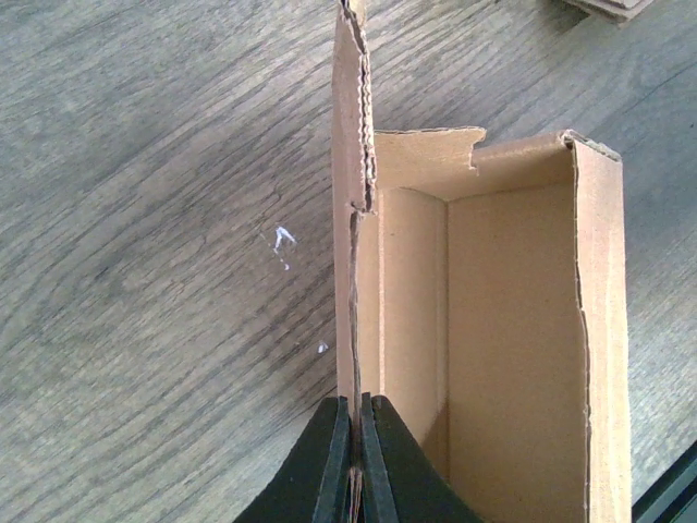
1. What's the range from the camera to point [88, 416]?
209 millimetres
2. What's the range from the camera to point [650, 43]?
276 millimetres
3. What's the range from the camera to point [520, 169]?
162 millimetres
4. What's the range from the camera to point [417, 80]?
246 millimetres
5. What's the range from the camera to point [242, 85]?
228 millimetres
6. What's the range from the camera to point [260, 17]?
231 millimetres
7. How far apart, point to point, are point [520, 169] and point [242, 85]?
152 millimetres
